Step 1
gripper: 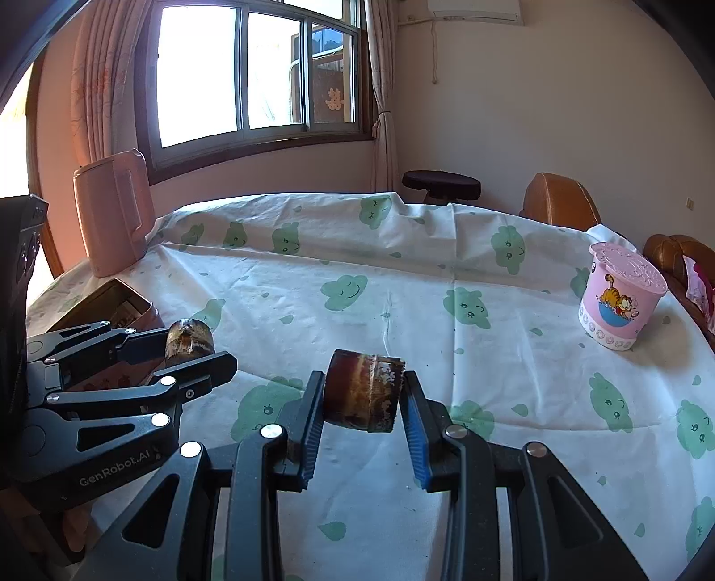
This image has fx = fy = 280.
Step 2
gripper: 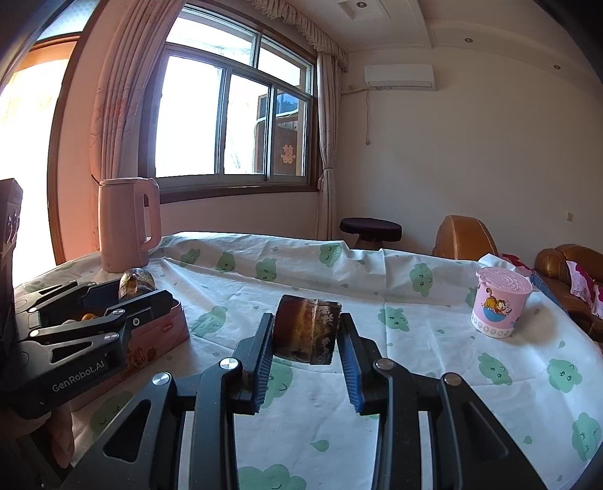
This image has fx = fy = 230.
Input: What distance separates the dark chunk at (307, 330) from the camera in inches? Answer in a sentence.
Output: The camera's distance to the dark chunk at (307, 330) comes out to 3.9 inches.
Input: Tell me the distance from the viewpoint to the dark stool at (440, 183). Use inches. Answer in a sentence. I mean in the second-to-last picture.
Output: Measured from the camera, the dark stool at (440, 183) is 66.7 inches away.
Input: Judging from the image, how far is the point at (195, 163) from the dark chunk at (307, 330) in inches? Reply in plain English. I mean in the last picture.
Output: Straight-line distance, the point at (195, 163) to the dark chunk at (307, 330): 61.8 inches.
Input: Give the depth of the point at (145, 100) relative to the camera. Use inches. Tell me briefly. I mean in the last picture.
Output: The point at (145, 100) is at a depth of 31.6 inches.
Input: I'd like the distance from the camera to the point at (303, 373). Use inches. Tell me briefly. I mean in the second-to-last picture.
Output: The depth of the point at (303, 373) is 7.5 inches.
